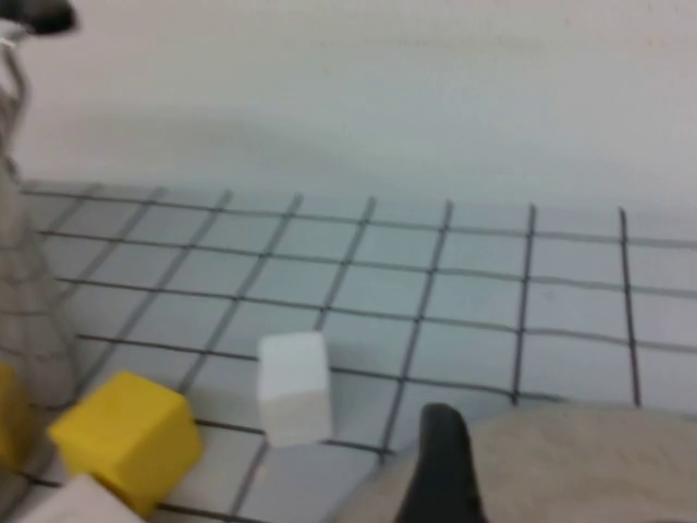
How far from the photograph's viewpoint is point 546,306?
1.118 ft

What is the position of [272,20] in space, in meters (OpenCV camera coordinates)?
(-0.044, -0.152, 0.394)

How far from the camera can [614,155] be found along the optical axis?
15.47 inches

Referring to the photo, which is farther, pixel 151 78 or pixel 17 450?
pixel 151 78

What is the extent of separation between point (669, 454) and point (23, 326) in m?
0.248

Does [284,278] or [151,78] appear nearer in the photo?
[284,278]

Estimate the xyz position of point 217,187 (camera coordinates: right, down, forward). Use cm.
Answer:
(-9.3, -6.3, 47.5)

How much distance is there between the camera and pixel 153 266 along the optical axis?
39.7cm

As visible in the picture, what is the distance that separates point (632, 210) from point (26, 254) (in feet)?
1.105

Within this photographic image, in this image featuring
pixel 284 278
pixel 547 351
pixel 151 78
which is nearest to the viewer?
pixel 547 351

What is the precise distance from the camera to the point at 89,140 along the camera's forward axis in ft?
1.572

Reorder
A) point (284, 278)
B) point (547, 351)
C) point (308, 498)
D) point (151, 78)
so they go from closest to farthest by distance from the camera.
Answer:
point (308, 498), point (547, 351), point (284, 278), point (151, 78)

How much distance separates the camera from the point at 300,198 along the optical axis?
1.495ft

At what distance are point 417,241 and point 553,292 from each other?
87 mm

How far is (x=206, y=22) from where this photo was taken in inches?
15.93

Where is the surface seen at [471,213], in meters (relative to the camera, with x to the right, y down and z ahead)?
(0.079, -0.040, 0.420)

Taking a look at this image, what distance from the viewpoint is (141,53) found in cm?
42.8

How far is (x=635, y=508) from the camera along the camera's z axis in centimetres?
23.6

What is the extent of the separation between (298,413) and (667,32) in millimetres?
273

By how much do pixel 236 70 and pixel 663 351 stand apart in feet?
0.962

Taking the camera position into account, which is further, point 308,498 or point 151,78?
point 151,78

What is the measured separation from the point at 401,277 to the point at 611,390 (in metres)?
0.125

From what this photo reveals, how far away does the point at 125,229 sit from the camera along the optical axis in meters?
0.434
